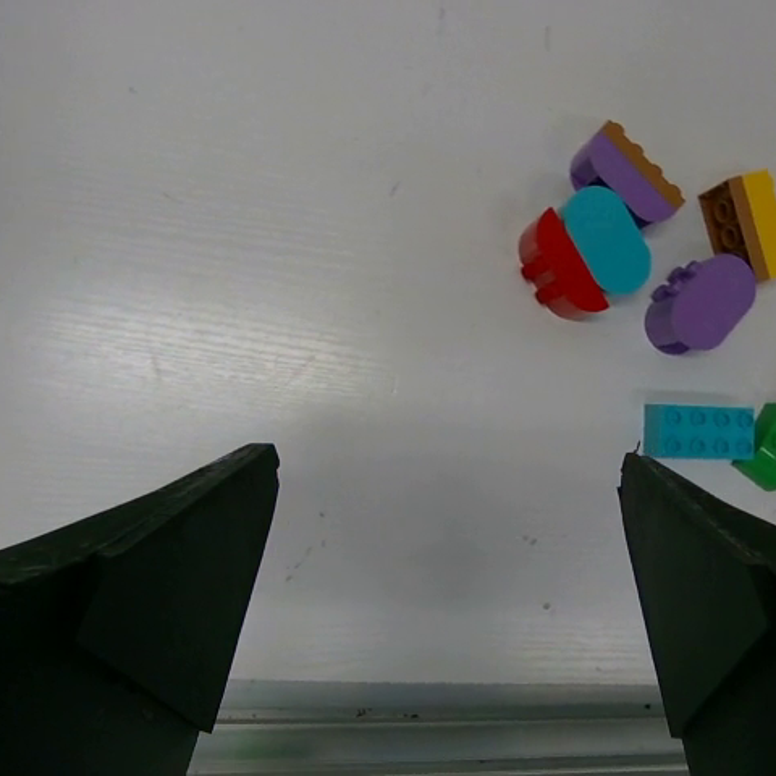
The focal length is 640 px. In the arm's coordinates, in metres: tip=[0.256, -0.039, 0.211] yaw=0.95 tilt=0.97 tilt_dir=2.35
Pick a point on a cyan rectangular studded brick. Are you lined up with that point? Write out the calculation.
Cyan rectangular studded brick: pixel (676, 429)
Where the gripper would land if lowered straight down: (371, 449)
Error right in the picture ≈ 0.173 m
Error up in the picture ≈ 0.013 m
Picture right, in the arm's axes = (cos(yaw), sin(yaw)) = (cos(0.95), sin(0.95)) = (0.582, 0.813)
Picture up, in the arm's axes = (-sin(yaw), cos(yaw)) = (-0.813, 0.582)
Move = error right · picture right + error up · picture up = 0.173 · (0.582, 0.813) + 0.013 · (-0.813, 0.582) = (0.090, 0.148) m
Goal = tip + move = (0.256, -0.039) + (0.090, 0.148) = (0.346, 0.109) m
Length of the move = √(0.090² + 0.148²) = 0.173 m
Lined up (within 0.02 m)? 0.173 ≥ 0.02, so no
